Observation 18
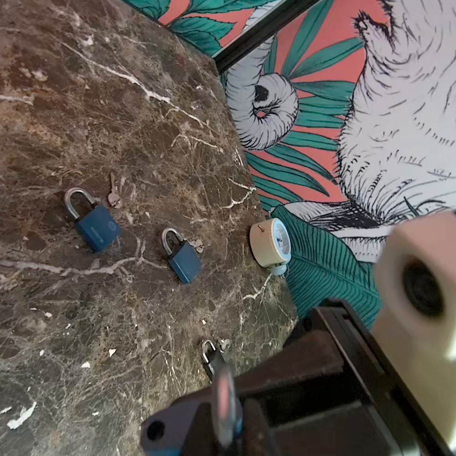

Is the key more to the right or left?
left
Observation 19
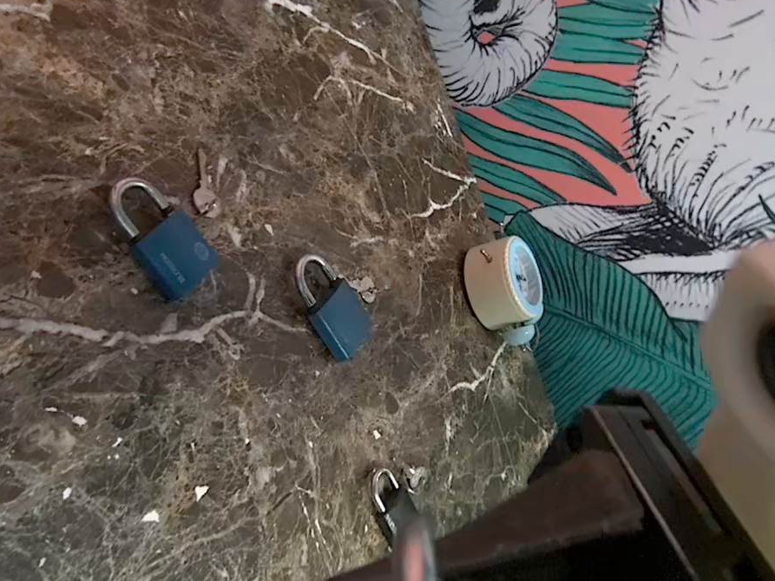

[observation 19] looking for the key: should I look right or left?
left
